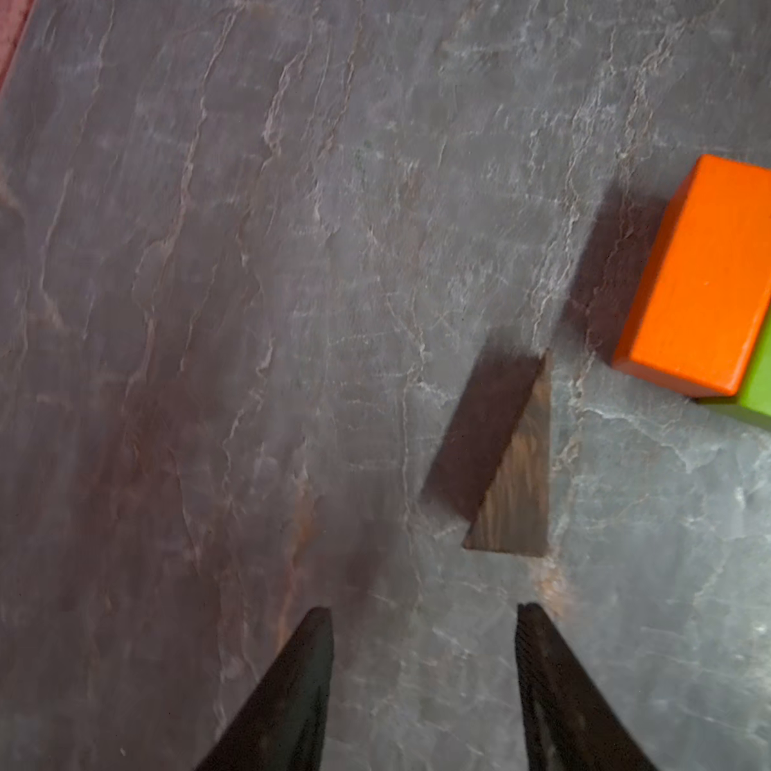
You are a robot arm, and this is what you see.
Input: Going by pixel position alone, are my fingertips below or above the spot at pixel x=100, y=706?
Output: above
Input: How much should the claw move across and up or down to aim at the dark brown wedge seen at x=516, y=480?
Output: right: 1 inch, then up: 0 inches
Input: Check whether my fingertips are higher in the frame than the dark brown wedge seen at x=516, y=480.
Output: no
